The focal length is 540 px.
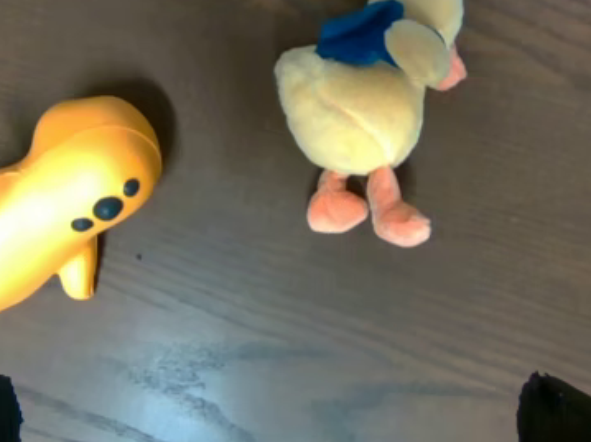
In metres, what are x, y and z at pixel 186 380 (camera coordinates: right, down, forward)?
(-0.062, 0.091, 0.301)

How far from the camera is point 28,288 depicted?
25.4 cm

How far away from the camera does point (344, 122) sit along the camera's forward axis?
245 millimetres

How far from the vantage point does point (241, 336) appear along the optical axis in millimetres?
303

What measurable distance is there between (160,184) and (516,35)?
21.9cm

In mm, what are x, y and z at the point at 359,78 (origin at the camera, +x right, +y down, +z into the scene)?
(29, -65, 244)

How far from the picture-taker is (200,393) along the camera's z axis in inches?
11.88

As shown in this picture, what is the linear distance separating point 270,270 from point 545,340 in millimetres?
163

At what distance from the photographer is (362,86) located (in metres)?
0.243

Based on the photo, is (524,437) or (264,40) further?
(264,40)

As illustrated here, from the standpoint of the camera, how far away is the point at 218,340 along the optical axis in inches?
11.88

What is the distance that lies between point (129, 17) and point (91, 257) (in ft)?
0.447

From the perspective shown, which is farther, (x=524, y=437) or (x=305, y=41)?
(x=305, y=41)

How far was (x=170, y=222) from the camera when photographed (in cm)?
29.8

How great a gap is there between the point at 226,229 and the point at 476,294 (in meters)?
0.148

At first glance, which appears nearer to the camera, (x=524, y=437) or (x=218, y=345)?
(x=524, y=437)

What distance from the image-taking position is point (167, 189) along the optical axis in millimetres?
298

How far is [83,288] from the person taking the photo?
0.923 feet

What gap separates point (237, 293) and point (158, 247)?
52 millimetres

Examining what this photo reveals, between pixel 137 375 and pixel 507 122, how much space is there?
255 millimetres

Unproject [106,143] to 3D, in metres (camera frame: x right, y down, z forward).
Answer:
(-0.085, -0.035, 0.234)

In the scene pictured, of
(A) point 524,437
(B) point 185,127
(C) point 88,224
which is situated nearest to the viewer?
(A) point 524,437

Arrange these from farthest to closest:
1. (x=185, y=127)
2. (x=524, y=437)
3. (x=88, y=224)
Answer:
(x=185, y=127) > (x=88, y=224) > (x=524, y=437)
